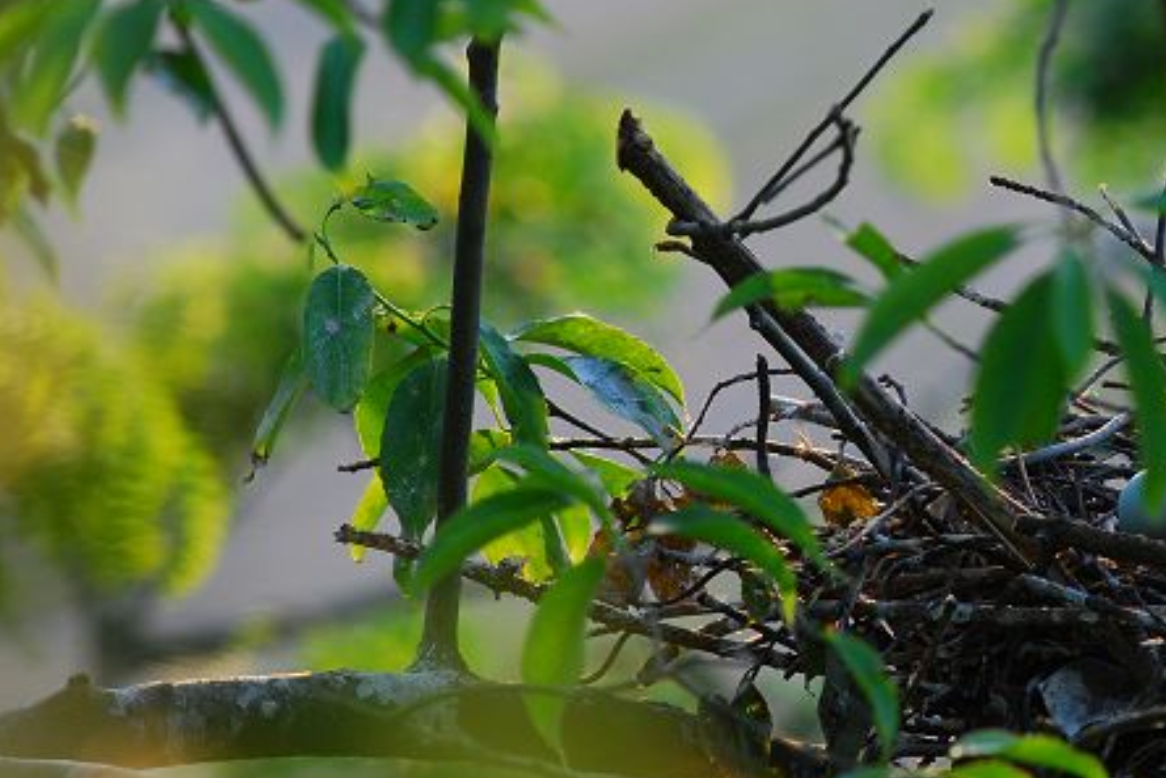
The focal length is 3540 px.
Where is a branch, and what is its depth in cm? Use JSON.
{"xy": [816, 341], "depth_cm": 129.9}
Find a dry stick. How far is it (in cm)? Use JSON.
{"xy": [470, 313], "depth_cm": 124.2}
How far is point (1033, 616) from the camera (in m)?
1.302
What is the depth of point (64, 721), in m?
1.267
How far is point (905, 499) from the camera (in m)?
1.394
